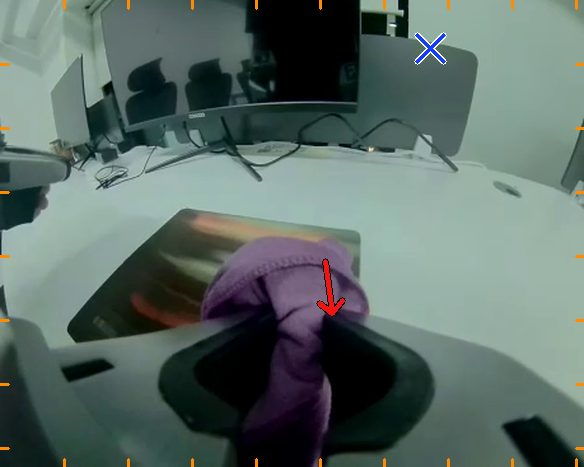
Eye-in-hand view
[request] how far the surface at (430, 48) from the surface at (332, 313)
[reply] about 472 mm
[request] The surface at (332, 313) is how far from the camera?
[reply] about 94 mm
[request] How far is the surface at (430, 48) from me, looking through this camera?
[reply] about 215 mm
